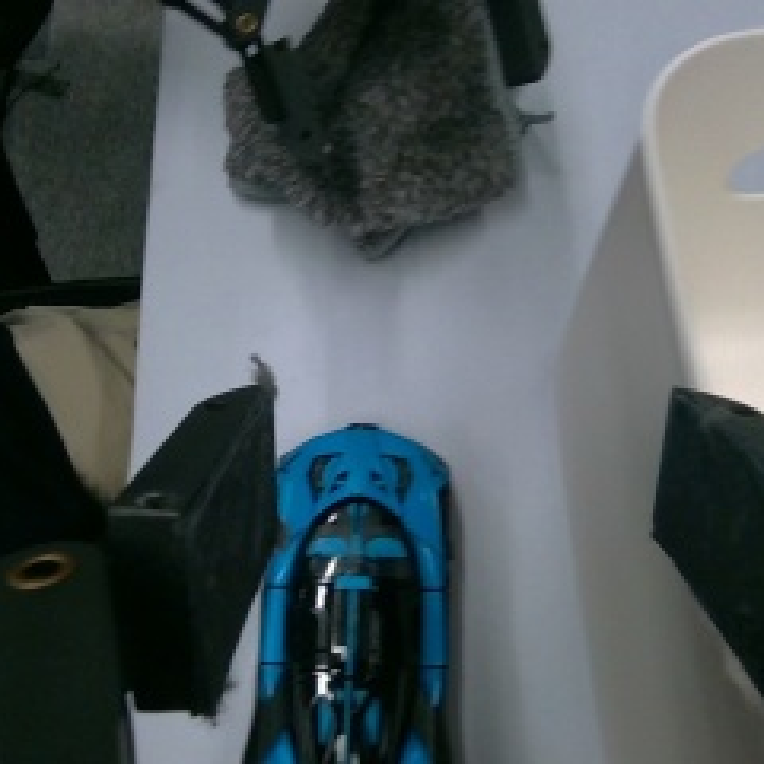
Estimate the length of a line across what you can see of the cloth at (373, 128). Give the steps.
Actual size ≈ 12.1 cm
Edge pixels: (227, 128), (520, 128)
Size in pixels = 520 - 227 = 293 px
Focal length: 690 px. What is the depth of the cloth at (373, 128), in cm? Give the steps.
Depth = focal length * actual size / size in pixels = 690 * 12.1 / 293 = 28.5 cm
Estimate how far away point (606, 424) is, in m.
0.21
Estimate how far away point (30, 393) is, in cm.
38.2
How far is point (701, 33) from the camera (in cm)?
37.1
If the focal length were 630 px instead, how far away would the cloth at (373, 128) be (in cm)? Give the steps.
Depth = focal length * actual size / size in pixels = 630 * 12.1 / 293 = 26.0 cm
